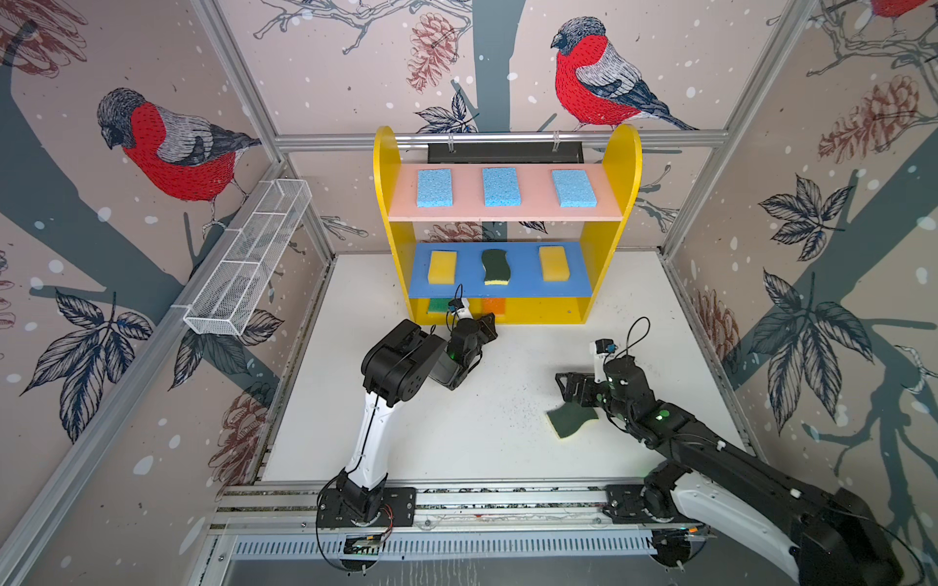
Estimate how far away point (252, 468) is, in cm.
85.1
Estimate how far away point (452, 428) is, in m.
0.867
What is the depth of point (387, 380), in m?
0.569
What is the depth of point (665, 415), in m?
0.609
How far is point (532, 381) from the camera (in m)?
0.931
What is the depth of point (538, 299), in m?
1.088
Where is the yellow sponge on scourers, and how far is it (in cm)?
(555, 265), 97.7 cm
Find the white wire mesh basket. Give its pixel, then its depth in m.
(271, 217), 0.890 m
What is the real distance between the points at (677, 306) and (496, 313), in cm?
56.3
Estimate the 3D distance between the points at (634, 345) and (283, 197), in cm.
93.5
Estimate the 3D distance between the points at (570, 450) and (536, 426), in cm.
9.2
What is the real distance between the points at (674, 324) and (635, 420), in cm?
53.0
